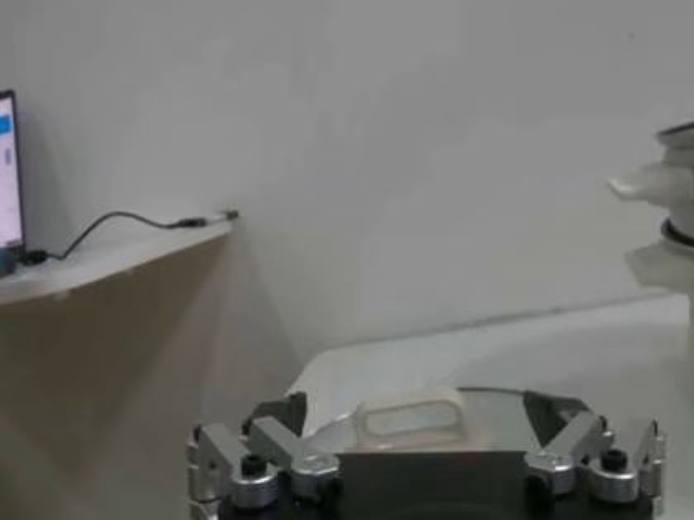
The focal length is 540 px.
Could you estimate how far the spot at (x=263, y=5) is from the camera (centimeters)? Just the number.
=> 71.2
From where this photo was taken, how far away is the spot at (x=88, y=411) (centimeters)? Just the number.
=> 92.8
The spot at (x=311, y=156) is how far from the camera (centimeters)? Just the number.
=> 74.1
How far off is the spot at (x=299, y=124) from whoever took this picture (centimeters)? Just the number.
=> 73.6
I need to know which is nearer the camera, the spot at (x=98, y=510) or the spot at (x=248, y=238).
=> spot at (x=248, y=238)
Estimate how far the spot at (x=98, y=510) lies from the spot at (x=88, y=411) in the physical scene. In centimeters, please. Just the number.
=> 19.4
How far away does the spot at (x=494, y=332) sit from the point where this was shot (centimeters)? Just the number.
=> 68.8
